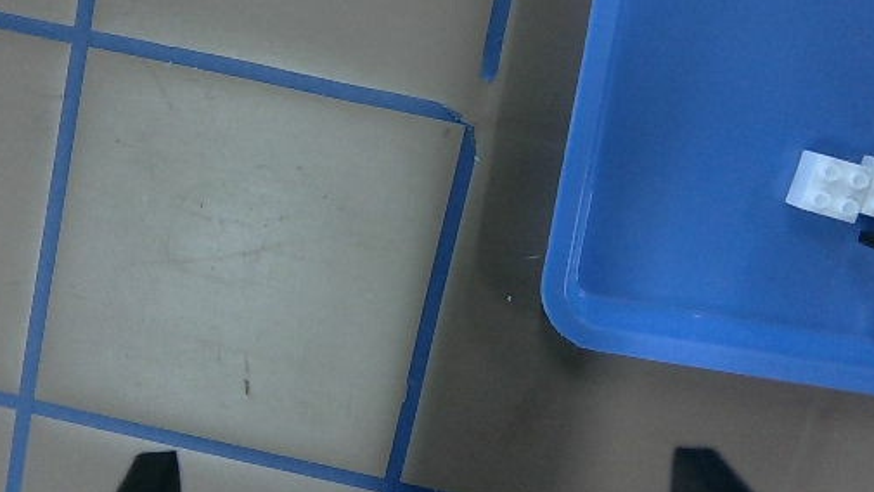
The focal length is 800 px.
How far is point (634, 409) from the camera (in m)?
0.490
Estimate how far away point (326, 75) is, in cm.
47.5
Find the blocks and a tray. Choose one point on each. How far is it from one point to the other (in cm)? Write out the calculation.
Blocks: pixel (859, 191), depth ≈ 44.5 cm
Tray: pixel (589, 304), depth ≈ 47.4 cm
Offset across the image ≈ 15.8 cm
Depth offset = 47.4 - 44.5 = 2.9 cm
Straight-line distance = √(offset across the image² + depth offset²) = √(15.8² + 2.9²) = 16.1 cm
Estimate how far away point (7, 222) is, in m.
0.500
